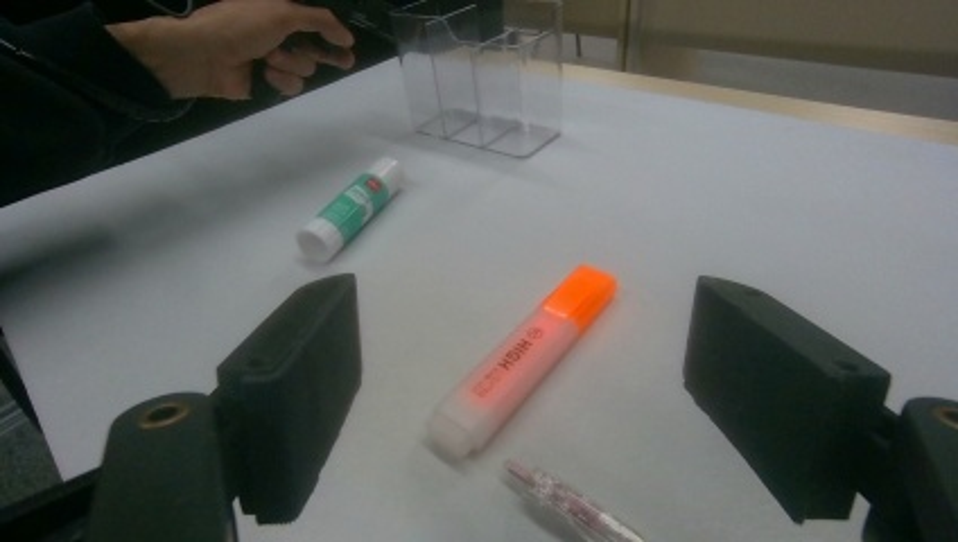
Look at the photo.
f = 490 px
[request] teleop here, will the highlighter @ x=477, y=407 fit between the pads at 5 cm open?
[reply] yes
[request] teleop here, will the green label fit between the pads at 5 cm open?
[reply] yes
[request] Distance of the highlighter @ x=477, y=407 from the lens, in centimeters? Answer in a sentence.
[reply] The depth is 19.7 cm.
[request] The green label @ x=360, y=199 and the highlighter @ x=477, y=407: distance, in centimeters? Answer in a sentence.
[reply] I get 18.1 cm.
